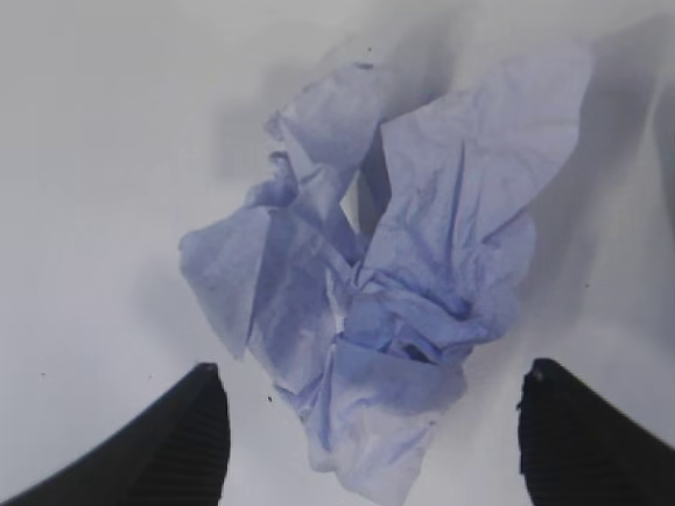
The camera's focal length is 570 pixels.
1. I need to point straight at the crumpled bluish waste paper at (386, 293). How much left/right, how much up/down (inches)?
0.2 inches to the right, 0.4 inches up.
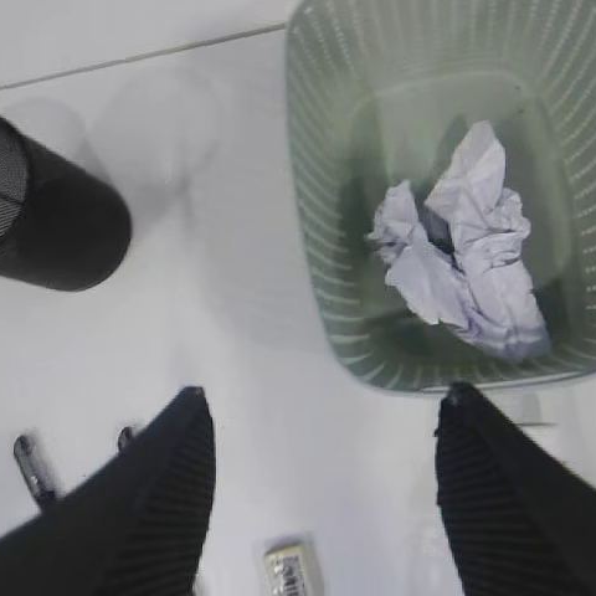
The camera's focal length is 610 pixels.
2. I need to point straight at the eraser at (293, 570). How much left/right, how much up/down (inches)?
0.5 inches to the left, 8.4 inches down.
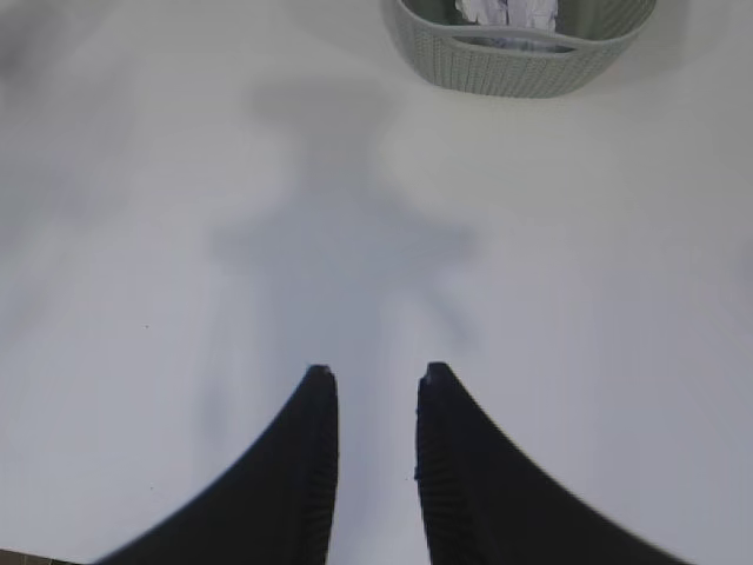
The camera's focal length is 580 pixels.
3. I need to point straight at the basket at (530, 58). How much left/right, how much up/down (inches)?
3.6 inches to the right, 1.6 inches up.
